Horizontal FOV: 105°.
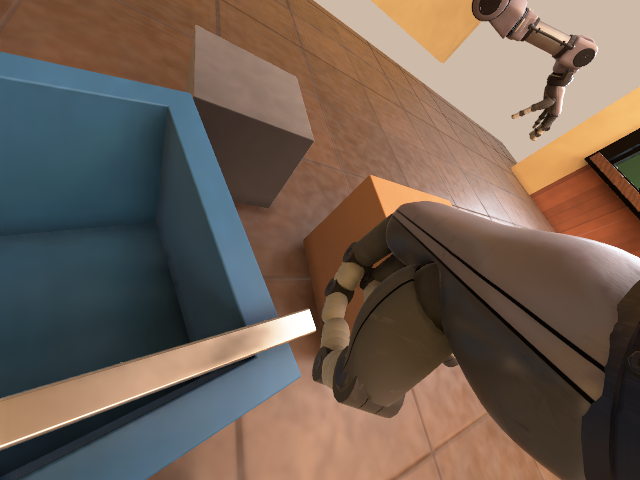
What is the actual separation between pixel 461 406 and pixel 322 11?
2.360 meters

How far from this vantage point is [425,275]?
7.4 cm

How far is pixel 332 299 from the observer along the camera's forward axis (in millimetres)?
150

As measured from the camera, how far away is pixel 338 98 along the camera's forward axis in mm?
1154

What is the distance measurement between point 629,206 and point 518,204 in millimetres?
902

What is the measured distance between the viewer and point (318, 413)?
0.437 metres

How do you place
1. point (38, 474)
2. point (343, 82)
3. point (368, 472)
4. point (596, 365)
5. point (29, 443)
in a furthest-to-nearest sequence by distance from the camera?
point (343, 82), point (368, 472), point (29, 443), point (38, 474), point (596, 365)

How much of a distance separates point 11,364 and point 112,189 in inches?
8.53

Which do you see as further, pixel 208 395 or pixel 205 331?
pixel 205 331

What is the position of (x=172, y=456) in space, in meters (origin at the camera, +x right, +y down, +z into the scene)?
(-0.082, 0.121, 0.136)

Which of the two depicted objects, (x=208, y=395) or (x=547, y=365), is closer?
(x=547, y=365)

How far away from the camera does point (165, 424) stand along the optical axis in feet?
0.462

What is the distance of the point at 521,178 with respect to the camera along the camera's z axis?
277.1 centimetres

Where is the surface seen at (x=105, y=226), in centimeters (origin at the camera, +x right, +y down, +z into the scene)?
(-32.7, -2.1, 37.3)

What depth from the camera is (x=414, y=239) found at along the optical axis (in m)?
0.090

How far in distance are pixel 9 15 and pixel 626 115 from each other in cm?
380.6

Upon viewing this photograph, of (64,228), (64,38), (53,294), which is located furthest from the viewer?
(64,38)

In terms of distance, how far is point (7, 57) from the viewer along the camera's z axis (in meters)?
0.190

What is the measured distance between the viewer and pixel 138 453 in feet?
0.427

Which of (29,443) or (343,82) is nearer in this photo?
(29,443)

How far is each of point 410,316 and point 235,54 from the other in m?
0.548

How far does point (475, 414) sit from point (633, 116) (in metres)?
3.178

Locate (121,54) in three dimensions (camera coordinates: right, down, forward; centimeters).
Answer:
(-47.6, -44.5, 58.6)
